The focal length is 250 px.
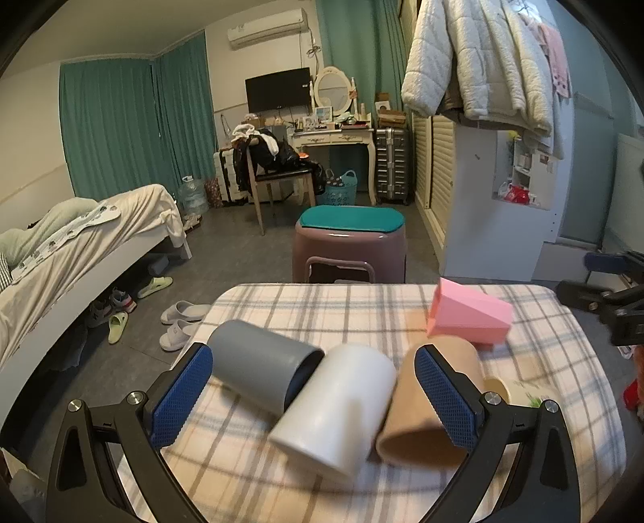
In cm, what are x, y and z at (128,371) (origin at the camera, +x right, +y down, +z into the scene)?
(-82.3, 42.9, 82.1)

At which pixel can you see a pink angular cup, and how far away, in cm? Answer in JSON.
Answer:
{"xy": [469, 316], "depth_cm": 21.9}

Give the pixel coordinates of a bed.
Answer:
[81,250]

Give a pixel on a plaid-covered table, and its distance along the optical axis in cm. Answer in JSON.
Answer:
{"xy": [322, 310], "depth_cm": 32.6}

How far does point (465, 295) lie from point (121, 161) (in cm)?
342.2

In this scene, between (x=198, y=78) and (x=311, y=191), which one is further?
(x=198, y=78)

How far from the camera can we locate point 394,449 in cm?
15.1

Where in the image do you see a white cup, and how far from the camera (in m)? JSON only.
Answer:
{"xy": [338, 410], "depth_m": 0.144}

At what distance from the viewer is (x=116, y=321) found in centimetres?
106.1

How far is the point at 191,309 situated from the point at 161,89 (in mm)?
3349

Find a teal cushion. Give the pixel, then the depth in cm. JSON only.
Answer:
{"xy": [352, 219], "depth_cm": 69.8}

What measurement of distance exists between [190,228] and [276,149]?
119.8 cm

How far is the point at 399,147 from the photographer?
1.820 metres

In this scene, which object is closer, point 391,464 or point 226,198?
point 391,464

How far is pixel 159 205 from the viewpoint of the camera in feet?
4.233

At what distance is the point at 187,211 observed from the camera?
244.8 centimetres

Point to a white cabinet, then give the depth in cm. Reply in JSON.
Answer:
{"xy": [495, 201], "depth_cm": 87.6}

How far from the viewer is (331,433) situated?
13.1 cm

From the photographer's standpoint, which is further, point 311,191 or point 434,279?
point 311,191

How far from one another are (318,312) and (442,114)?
35.83 inches

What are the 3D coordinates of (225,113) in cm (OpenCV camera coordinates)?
(-103.8, -193.4, 236.3)

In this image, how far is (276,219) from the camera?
6.903 ft

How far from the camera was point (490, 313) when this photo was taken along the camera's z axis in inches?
8.36
